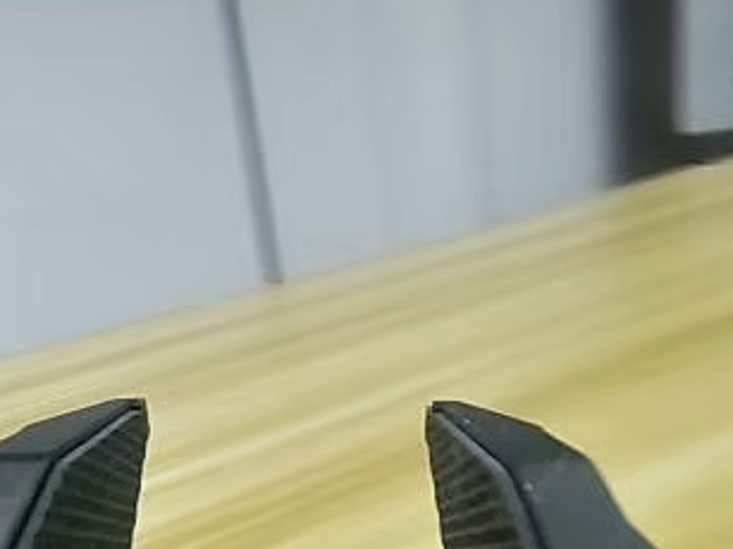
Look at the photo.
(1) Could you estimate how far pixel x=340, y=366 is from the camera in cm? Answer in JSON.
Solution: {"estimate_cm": 60.0}
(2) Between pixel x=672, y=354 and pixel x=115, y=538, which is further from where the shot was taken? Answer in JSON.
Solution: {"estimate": "pixel x=672, y=354"}
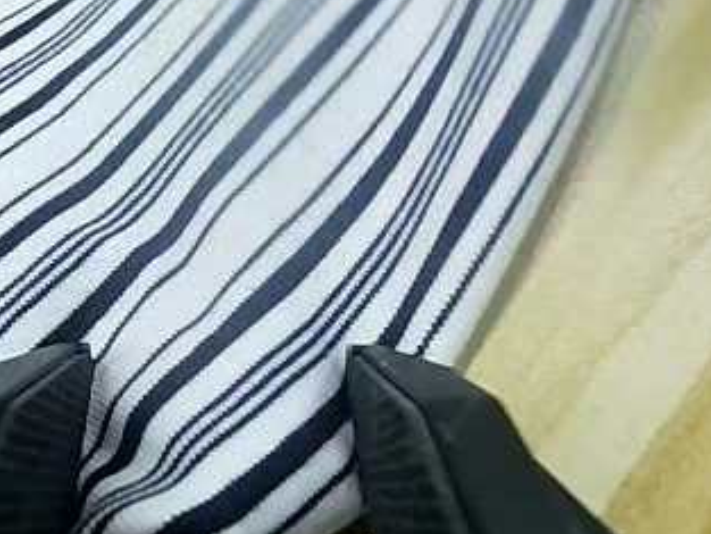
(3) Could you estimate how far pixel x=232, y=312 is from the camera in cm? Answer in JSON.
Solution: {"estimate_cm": 10.7}
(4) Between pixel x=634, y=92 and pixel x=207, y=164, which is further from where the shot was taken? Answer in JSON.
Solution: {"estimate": "pixel x=634, y=92"}
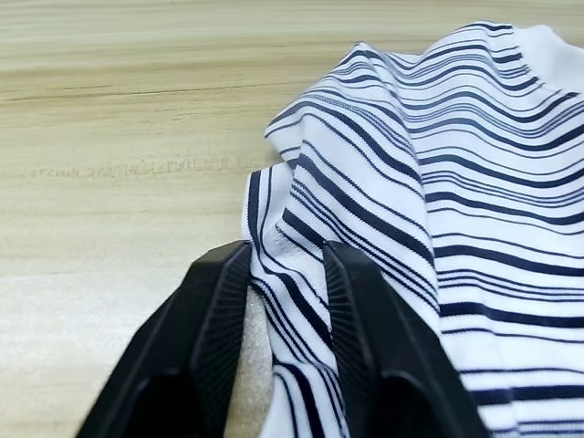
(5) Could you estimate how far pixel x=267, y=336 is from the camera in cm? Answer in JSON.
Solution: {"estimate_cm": 9.0}
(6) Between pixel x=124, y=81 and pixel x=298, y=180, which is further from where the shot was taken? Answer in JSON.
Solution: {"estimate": "pixel x=124, y=81"}
